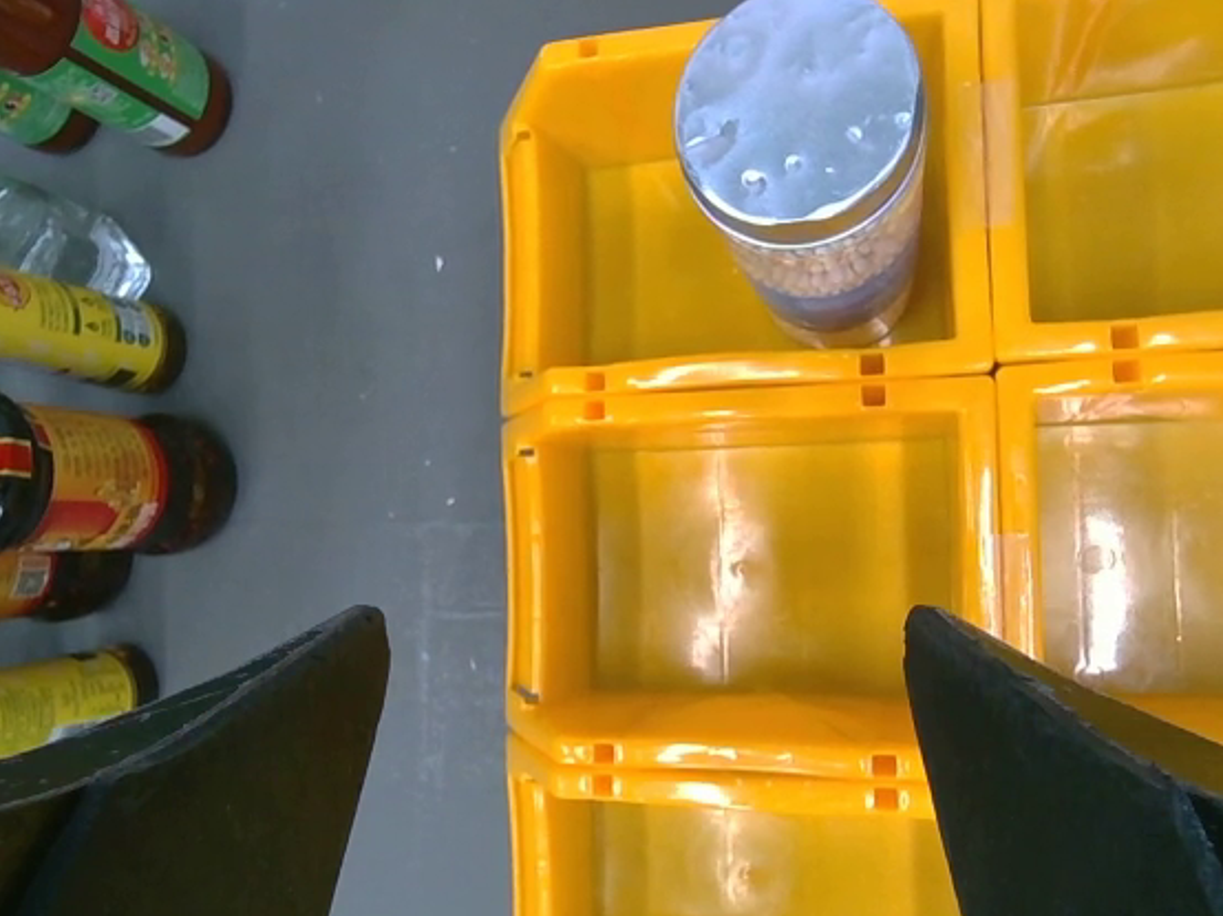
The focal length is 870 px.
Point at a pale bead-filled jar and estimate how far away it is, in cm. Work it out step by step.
Pixel: (802, 102)
Opposite edges: (683, 164), (921, 164)
Span in the image = 921 − 683 = 238 px
True span ≈ 5.5 cm
Distance from the camera = focal length × true span / span in the image = 870 × 5.5 / 238 = 20.1 cm
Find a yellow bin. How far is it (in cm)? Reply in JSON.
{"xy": [722, 552], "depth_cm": 34.7}
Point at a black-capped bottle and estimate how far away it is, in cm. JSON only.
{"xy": [56, 477], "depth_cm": 31.9}
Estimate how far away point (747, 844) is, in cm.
34.2
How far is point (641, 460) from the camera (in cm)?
35.7
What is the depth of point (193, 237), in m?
0.421
